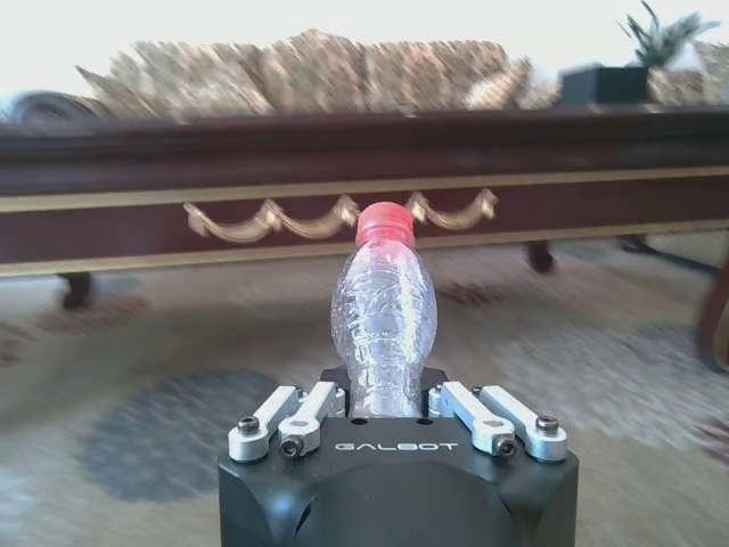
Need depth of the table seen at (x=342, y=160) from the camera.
Close to 640 millimetres.
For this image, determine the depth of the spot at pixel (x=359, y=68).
I'd estimate 2296 millimetres.
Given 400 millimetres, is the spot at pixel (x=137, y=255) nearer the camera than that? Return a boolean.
False
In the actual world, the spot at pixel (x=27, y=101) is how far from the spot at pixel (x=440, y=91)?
Looks like 1801 millimetres.
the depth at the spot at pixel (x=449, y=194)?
I'd say 686 millimetres.
